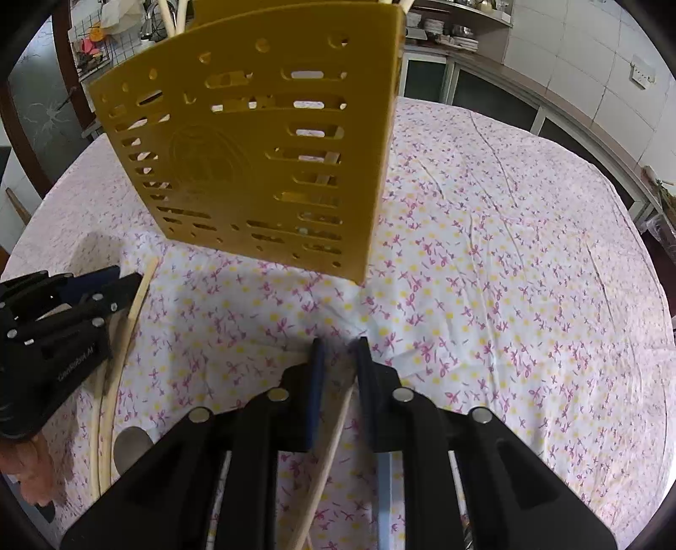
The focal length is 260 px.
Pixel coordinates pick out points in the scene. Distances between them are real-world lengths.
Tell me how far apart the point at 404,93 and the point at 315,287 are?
122.5cm

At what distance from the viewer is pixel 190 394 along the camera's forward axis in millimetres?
109

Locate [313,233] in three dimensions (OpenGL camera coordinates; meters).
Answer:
(-0.012, 0.021, -0.123)

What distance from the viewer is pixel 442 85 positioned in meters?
0.960

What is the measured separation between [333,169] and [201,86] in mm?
61

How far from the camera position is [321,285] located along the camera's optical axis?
144 millimetres

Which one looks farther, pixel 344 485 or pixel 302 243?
pixel 302 243

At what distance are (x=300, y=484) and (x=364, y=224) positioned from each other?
122 mm

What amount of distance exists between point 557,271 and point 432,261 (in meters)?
0.112

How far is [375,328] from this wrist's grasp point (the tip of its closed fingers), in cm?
2.1

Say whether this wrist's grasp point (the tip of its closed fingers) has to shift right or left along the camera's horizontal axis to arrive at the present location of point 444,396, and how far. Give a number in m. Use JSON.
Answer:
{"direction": "right", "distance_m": 0.051}

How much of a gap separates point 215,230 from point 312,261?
0.062m

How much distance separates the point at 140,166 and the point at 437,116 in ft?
1.059

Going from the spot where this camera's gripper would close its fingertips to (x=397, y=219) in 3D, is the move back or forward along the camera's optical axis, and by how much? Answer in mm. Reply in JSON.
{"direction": "forward", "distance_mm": 43}

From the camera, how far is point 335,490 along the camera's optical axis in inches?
3.51

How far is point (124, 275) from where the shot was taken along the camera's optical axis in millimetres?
145

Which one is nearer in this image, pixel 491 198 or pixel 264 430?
pixel 264 430

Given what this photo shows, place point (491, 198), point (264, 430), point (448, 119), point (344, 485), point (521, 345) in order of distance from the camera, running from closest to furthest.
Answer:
point (264, 430), point (344, 485), point (521, 345), point (491, 198), point (448, 119)

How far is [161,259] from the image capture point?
0.499ft

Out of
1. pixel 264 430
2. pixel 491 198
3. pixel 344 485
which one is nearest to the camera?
pixel 264 430

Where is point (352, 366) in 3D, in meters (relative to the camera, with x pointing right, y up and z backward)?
(0.007, -0.043, -0.121)

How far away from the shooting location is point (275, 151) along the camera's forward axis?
0.287 ft

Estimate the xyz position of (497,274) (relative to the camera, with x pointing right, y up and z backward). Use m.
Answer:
(0.105, 0.002, -0.148)

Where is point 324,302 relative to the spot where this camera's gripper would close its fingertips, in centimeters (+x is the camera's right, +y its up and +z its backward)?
(-0.9, 2.3, -1.0)

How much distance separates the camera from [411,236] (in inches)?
6.46

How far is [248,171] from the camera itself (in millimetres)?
98

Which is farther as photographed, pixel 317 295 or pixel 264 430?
pixel 317 295
